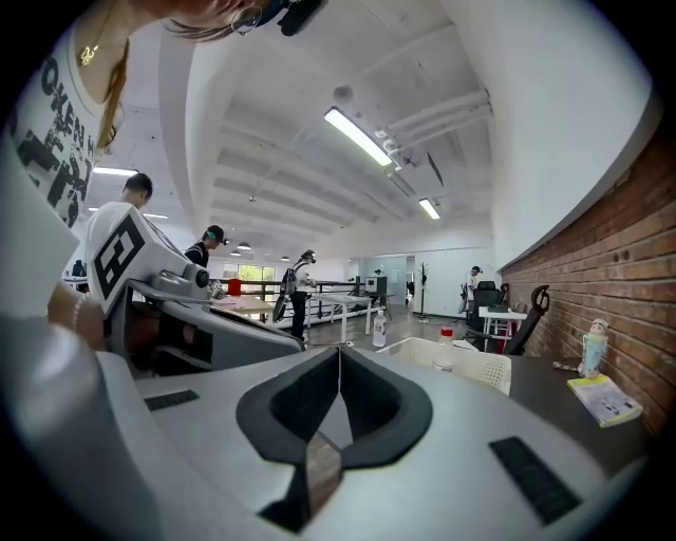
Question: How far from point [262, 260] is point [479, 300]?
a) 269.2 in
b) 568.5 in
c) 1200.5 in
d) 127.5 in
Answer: a) 269.2 in

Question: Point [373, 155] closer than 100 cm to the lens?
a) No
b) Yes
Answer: a) No

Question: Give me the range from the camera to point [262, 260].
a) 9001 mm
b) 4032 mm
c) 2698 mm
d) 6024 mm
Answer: d) 6024 mm

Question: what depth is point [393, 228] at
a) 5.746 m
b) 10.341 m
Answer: a) 5.746 m

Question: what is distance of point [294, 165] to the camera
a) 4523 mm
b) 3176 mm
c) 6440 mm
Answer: b) 3176 mm

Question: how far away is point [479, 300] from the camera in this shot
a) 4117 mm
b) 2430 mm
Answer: b) 2430 mm

